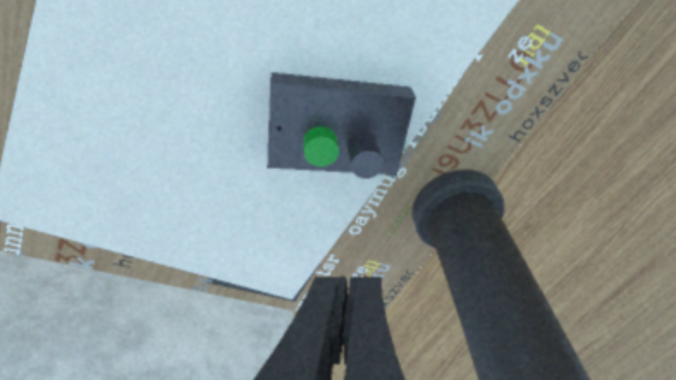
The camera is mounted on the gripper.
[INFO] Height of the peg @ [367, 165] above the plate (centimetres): 3
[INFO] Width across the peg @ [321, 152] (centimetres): 3
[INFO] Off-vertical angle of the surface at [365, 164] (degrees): 89
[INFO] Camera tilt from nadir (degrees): 38
